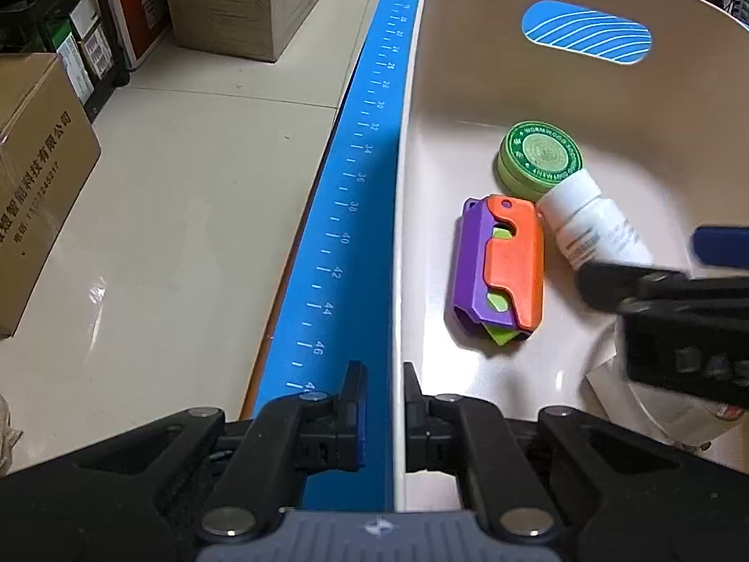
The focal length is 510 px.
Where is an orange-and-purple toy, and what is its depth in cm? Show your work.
Pixel: (498, 260)
Endpoints: (455, 264), (543, 274)
Size in the image = sqrt((543 - 455)**2 + (274 - 264)**2) = 89 px
True size ~ 4.2 cm
Distance from the camera = focal length * true size / size in the image = 510 * 4.2 / 89 = 24.1 cm
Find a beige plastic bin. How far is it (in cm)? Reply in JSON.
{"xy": [694, 134], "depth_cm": 26.6}
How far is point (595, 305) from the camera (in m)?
0.164
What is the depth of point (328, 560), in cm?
5.0
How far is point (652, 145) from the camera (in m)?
0.293
